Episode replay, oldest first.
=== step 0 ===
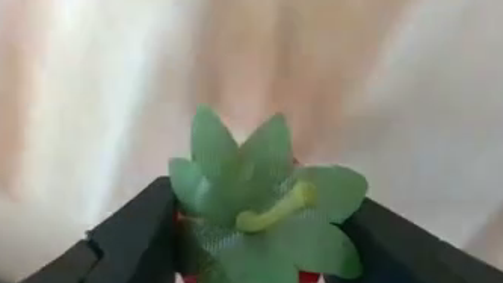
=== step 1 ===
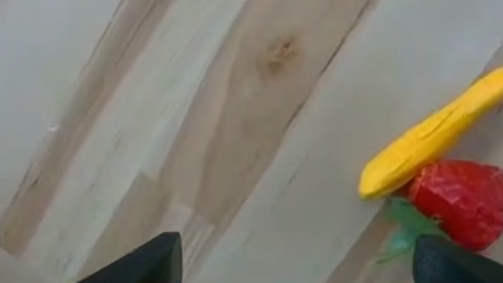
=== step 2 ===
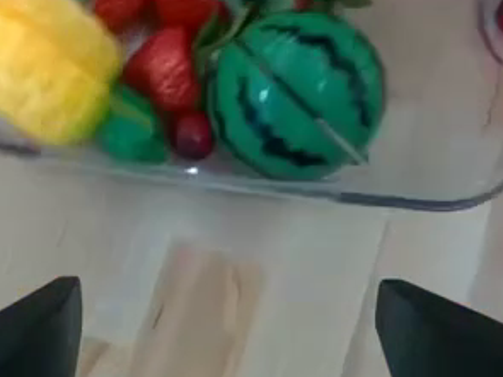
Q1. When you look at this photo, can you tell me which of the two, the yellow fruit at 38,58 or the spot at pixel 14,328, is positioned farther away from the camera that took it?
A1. yellow fruit at 38,58

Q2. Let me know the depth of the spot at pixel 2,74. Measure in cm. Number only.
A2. 16.8

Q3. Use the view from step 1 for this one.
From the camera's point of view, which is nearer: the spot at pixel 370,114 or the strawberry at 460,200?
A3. strawberry at 460,200

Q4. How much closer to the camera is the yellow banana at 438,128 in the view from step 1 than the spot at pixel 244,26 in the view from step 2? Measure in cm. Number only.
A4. 4.0

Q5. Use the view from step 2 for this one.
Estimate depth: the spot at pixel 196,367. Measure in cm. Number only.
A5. 22.2

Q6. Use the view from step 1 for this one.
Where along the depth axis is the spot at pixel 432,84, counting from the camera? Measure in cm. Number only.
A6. 17.1

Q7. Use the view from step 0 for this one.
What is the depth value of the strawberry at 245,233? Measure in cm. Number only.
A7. 8.7

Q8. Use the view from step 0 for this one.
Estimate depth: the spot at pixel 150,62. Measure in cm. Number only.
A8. 11.1

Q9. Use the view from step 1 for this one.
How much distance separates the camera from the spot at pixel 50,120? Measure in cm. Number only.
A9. 20.6

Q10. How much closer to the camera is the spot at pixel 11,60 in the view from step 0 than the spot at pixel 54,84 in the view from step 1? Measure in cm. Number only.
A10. 9.0

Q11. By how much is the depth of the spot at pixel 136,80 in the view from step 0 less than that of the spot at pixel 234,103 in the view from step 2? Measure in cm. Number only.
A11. 7.1

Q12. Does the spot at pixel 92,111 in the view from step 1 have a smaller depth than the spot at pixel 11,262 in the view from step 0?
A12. Nope.

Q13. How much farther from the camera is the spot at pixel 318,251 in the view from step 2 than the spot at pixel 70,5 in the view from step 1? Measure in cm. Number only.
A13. 3.8

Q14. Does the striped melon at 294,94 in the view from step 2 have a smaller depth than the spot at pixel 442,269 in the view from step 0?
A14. Nope.

